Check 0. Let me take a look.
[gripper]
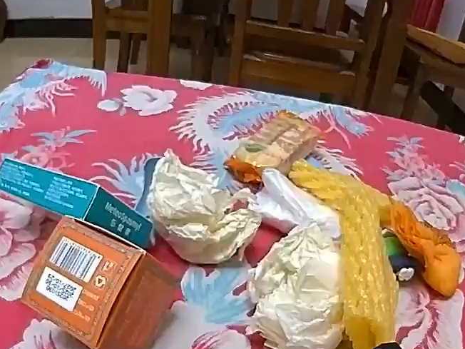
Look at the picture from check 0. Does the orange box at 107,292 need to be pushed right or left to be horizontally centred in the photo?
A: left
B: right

B

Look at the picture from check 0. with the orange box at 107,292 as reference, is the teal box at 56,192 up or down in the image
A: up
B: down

A

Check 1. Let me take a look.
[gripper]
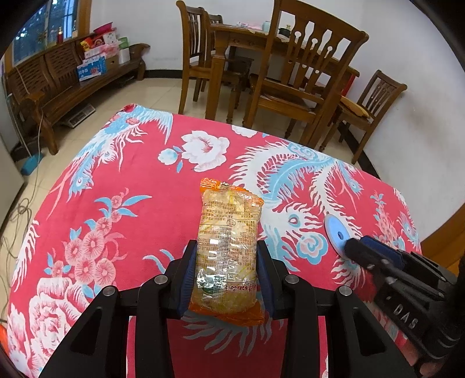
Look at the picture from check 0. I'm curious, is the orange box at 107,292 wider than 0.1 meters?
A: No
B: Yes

A

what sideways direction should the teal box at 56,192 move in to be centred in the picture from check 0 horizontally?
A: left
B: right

B

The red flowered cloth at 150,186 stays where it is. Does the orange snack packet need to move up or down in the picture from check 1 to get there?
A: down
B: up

B

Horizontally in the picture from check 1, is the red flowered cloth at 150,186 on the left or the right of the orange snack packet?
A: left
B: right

A

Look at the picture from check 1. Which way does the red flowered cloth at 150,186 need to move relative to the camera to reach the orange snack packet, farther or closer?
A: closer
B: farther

A

